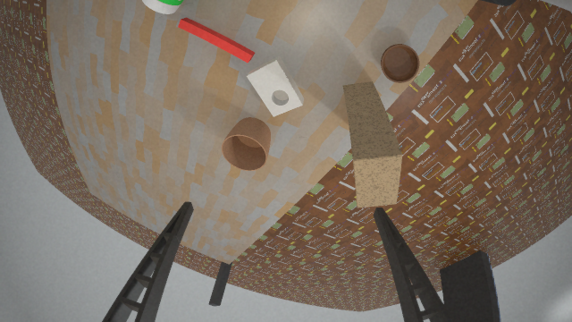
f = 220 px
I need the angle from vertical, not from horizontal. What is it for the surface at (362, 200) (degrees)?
90
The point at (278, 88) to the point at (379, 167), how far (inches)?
7
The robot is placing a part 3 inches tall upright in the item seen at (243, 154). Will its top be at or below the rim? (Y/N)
N
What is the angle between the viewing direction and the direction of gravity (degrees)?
44
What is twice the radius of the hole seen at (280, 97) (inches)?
1
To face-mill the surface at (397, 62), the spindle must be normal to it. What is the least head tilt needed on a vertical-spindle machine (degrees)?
0
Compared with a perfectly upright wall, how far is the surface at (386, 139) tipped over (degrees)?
0
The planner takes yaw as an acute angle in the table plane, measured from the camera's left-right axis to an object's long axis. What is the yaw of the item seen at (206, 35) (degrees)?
31
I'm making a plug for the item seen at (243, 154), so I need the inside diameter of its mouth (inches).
3
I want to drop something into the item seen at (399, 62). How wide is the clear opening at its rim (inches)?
2
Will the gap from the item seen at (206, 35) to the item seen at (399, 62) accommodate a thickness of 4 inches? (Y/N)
Y
